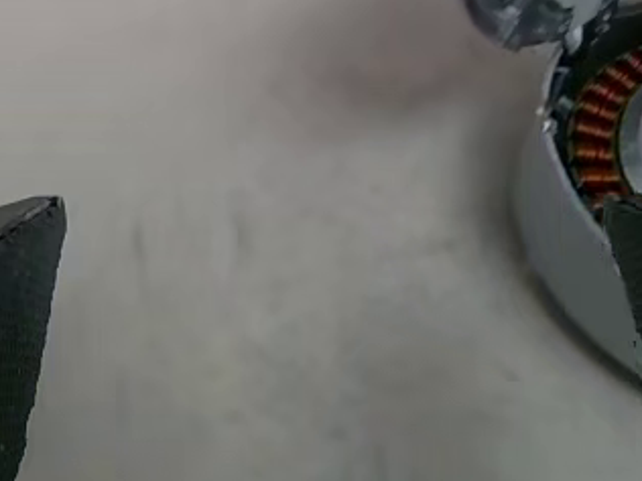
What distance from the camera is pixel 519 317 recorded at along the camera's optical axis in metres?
0.17

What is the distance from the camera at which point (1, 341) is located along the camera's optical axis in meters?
0.08

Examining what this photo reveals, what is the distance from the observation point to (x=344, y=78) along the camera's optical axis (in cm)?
19.8

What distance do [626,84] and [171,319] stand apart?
0.350 ft

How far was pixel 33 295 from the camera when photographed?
0.299 ft

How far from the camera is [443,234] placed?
0.578 feet

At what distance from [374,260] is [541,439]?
4.6cm

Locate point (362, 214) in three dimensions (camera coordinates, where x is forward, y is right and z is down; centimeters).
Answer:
(17.7, 0.9, -0.6)

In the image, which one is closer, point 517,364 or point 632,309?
point 632,309

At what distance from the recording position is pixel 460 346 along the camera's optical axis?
161 millimetres

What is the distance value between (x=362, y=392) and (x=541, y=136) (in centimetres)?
6.1

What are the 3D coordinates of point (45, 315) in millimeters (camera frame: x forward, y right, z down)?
(96, -33, 9)

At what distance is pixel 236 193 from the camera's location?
17.7 cm

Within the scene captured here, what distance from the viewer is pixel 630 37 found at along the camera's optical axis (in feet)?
0.58

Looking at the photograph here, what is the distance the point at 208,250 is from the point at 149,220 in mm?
15

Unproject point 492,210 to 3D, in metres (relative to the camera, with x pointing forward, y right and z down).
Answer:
(0.181, 0.038, -0.007)

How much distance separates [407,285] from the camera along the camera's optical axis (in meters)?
0.17

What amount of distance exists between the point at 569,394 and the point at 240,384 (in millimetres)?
61

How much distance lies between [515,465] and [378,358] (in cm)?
3.0
